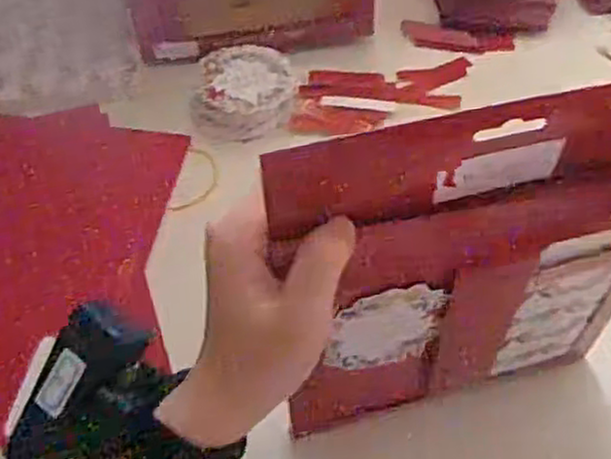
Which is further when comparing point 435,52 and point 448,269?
point 435,52

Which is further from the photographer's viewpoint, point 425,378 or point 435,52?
point 435,52

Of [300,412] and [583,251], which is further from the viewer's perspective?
[300,412]

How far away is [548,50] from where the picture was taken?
2.102ft

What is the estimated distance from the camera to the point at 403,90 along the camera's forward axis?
0.619 meters

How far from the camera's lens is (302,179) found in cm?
27.8

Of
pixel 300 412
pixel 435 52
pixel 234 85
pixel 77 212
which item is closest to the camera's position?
pixel 300 412

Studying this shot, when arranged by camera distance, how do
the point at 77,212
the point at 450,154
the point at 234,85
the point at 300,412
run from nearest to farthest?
the point at 450,154 < the point at 300,412 < the point at 77,212 < the point at 234,85

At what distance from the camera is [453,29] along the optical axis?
2.172 ft

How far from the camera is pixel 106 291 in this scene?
0.432 metres

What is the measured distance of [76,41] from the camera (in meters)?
0.630

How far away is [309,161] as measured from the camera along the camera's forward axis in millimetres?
278

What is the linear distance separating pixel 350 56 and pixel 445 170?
375 mm

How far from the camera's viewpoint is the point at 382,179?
28.6 cm

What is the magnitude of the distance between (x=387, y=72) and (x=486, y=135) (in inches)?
14.66

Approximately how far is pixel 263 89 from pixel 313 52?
0.091 m

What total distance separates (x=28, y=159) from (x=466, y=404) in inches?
13.17

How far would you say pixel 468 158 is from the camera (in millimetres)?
290

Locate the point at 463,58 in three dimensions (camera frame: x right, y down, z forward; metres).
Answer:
(0.140, -0.150, 0.641)

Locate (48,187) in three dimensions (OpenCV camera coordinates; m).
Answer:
(-0.167, -0.027, 0.490)

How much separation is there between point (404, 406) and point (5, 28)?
453mm

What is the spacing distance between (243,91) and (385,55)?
0.482ft

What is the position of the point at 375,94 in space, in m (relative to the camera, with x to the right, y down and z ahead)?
(0.060, -0.113, 0.618)
